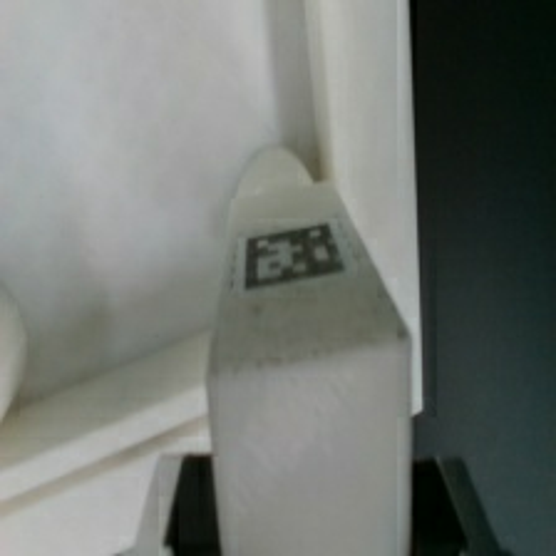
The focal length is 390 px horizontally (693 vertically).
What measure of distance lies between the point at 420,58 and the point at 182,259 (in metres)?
0.101

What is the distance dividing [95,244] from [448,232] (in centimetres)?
14.1

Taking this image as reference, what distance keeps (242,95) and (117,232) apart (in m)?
0.055

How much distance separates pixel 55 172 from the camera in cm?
14.0

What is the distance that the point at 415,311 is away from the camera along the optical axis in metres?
0.139

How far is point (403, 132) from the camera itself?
125 millimetres

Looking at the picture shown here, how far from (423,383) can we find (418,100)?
2.86 inches

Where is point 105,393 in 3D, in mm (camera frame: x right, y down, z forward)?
(-66, 25, 147)

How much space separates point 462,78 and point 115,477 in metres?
0.154

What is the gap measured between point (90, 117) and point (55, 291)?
0.133ft

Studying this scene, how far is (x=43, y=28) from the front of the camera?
5.14 inches

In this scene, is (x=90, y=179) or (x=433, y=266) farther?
(x=433, y=266)

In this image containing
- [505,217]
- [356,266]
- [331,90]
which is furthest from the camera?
[505,217]

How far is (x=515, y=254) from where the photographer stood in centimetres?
17.3

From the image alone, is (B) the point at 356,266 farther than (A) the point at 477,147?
No

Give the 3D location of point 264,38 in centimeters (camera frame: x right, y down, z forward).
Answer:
(-0.6, -4.7, 14.0)

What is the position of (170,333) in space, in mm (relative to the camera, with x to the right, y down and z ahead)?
(-45, 14, 157)

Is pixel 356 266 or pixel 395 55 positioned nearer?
pixel 356 266

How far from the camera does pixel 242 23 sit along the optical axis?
13.8 centimetres

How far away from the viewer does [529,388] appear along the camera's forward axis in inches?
7.42

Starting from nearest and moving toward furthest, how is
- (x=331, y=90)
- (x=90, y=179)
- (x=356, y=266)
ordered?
(x=356, y=266)
(x=331, y=90)
(x=90, y=179)

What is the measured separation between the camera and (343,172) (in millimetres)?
126

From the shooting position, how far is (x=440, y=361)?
179 mm
